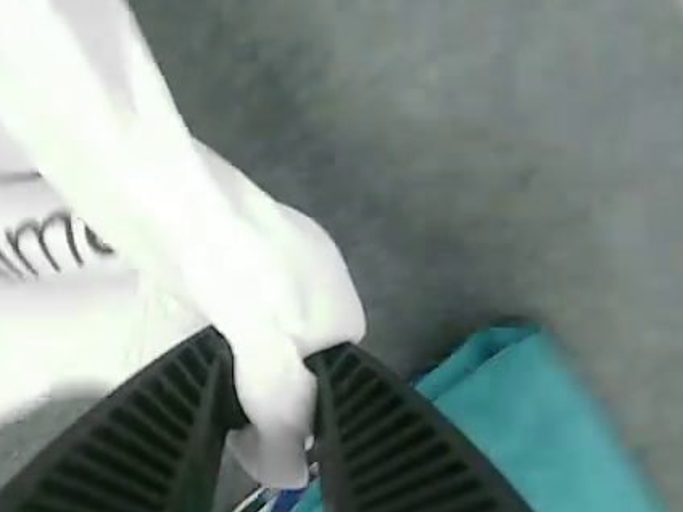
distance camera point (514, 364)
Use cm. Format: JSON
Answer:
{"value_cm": 30.1}
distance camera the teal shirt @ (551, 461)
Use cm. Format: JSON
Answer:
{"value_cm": 30.7}
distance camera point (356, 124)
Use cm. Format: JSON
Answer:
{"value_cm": 34.1}
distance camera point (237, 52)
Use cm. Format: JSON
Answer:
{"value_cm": 31.8}
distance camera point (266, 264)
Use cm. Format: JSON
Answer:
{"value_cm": 12.4}
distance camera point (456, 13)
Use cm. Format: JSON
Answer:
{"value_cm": 36.0}
